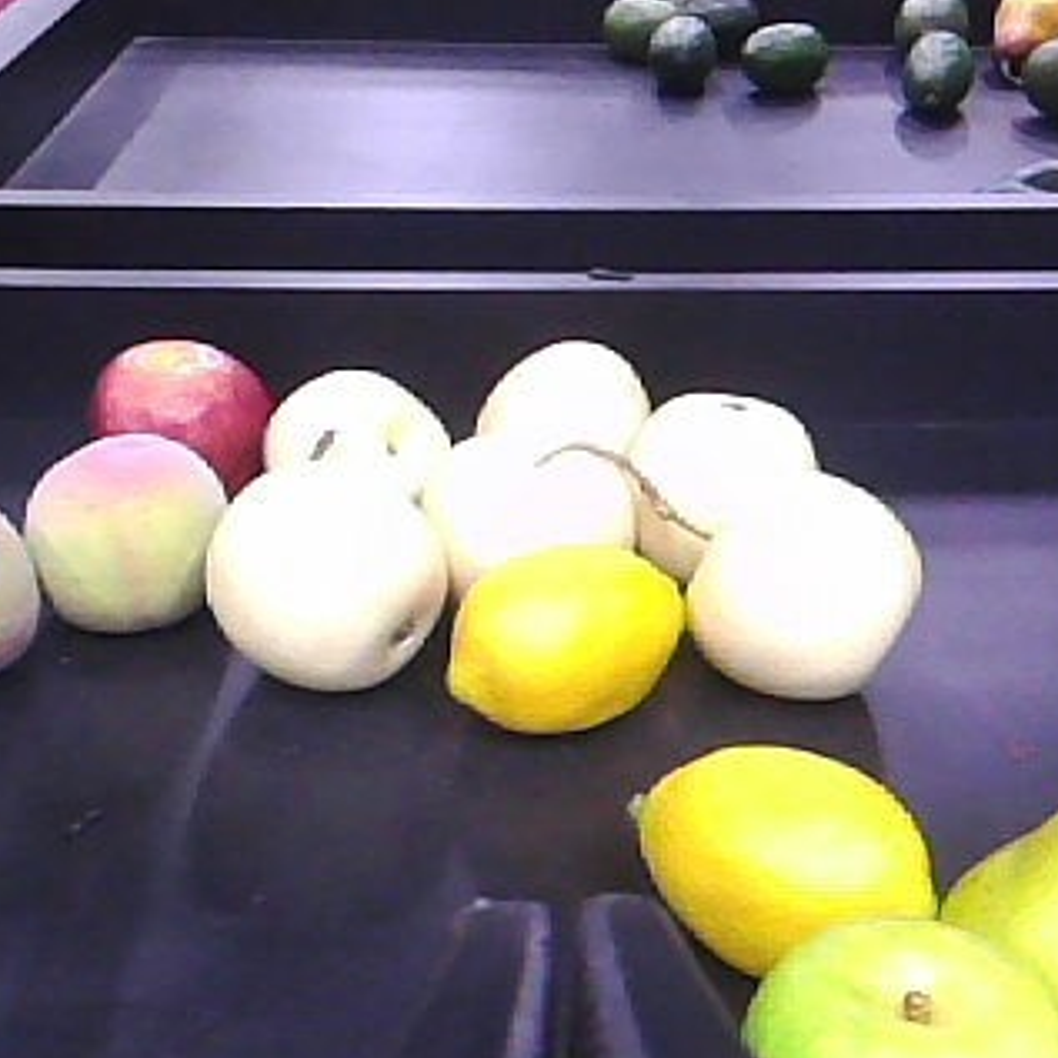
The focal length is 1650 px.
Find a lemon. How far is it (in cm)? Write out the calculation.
Pixel: (772, 846)
Edge pixels: (658, 889), (901, 806)
Apparent size = sqrt((901 - 658)^2 + (889 - 806)^2) = 257 px
True size: about 7.3 cm
Distance = focal length * true size / apparent size = 1650 * 7.3 / 257 = 46.9 cm
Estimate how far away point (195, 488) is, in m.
0.638
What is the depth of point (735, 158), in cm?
121.8
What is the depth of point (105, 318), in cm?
78.8
